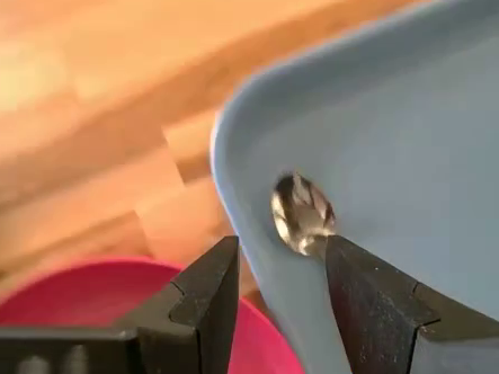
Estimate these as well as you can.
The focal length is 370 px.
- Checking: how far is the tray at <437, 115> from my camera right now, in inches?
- Around 11.0 inches.
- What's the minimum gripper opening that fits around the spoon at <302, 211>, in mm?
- Around 51 millimetres.
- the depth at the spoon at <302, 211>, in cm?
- Around 25.0 centimetres.
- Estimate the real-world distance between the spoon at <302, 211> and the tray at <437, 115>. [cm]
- Around 13.3 centimetres.
